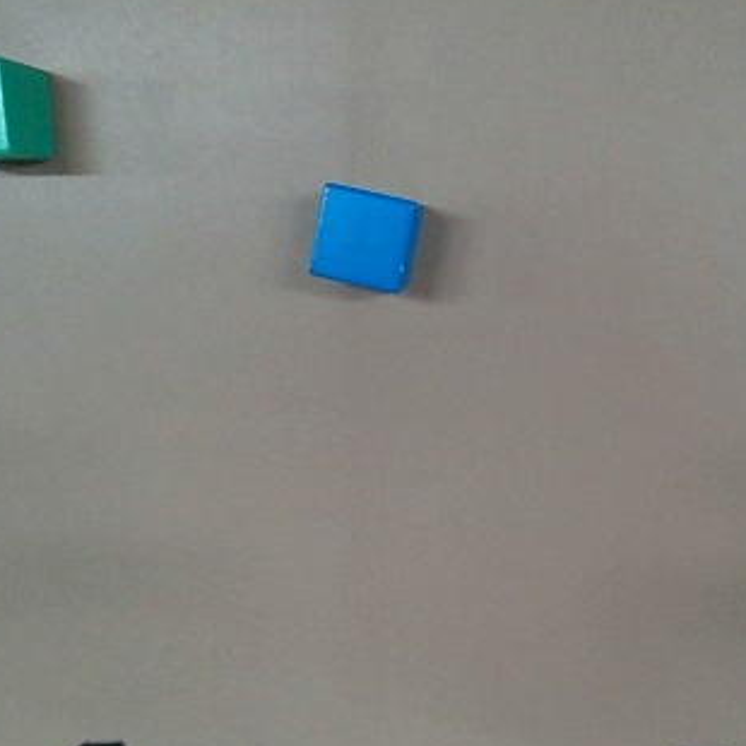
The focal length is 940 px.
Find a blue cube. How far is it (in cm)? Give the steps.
Position in the image: (366, 227)
Edges: (317, 229), (411, 248)
Size in the image = sqrt((411 - 317)^2 + (248 - 229)^2) = 96 px
Real size: about 5.1 cm
Distance from the camera = focal length * real size / size in the image = 940 * 5.1 / 96 = 49.9 cm
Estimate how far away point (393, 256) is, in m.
0.50
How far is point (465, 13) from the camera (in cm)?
51.3
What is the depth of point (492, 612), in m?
0.59
